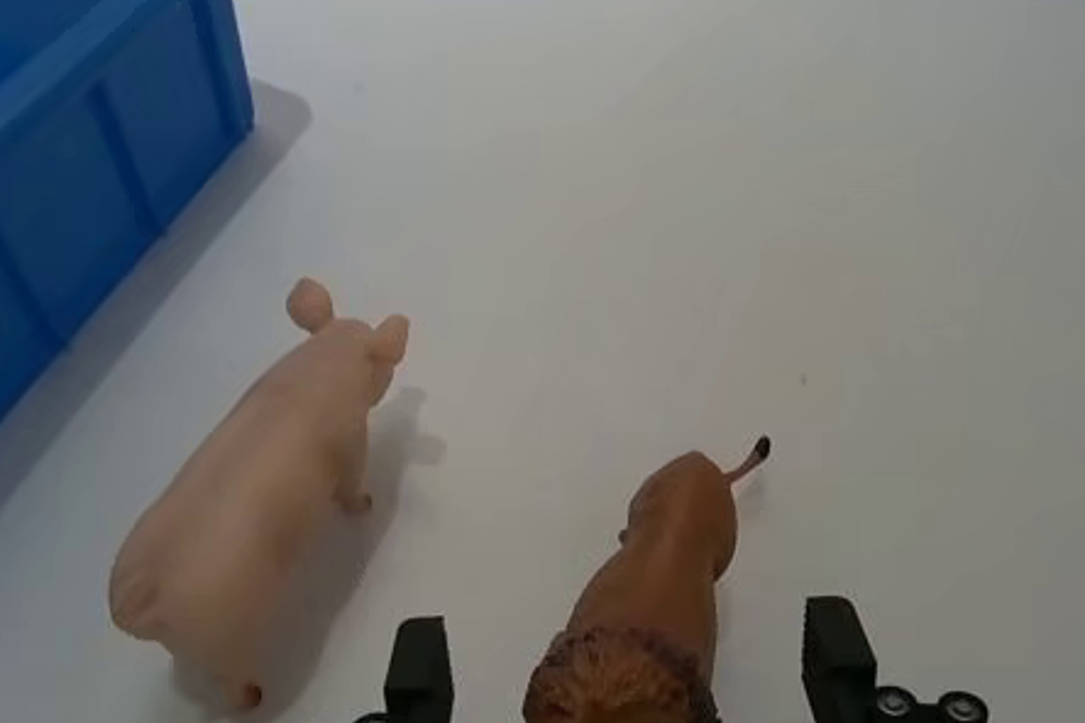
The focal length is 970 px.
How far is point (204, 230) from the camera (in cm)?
28.6
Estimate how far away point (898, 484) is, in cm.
25.3
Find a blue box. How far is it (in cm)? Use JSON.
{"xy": [35, 86], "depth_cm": 21.5}
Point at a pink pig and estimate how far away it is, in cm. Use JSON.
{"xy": [199, 575], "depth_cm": 17.4}
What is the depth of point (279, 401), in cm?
19.8
